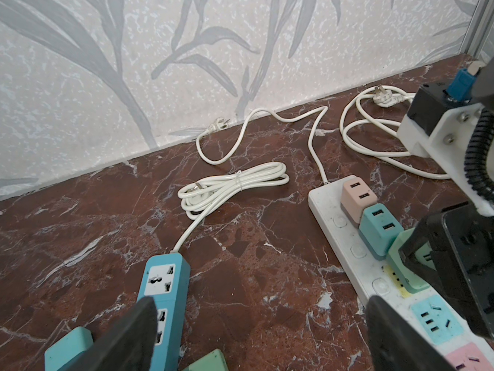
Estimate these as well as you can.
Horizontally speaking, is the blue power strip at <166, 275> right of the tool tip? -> no
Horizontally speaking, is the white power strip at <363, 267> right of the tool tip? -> yes
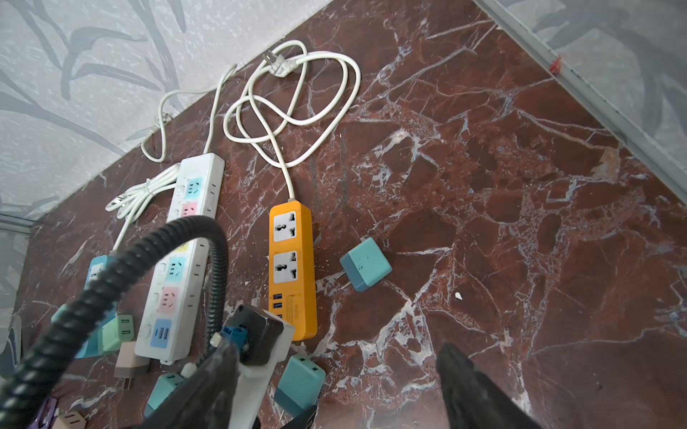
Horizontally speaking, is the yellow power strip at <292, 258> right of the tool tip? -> no
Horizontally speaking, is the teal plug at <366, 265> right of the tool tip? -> yes
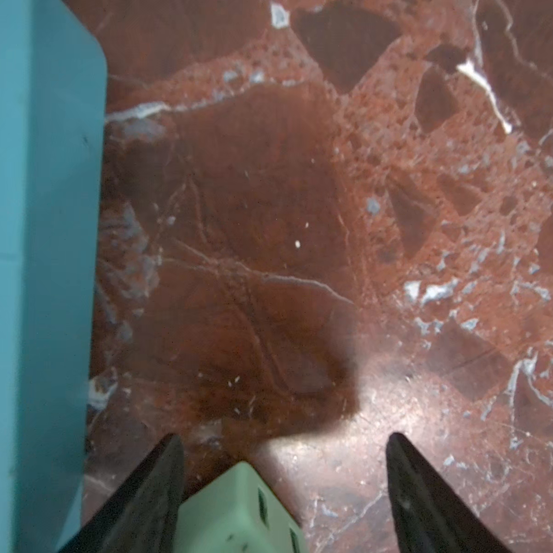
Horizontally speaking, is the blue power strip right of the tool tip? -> no
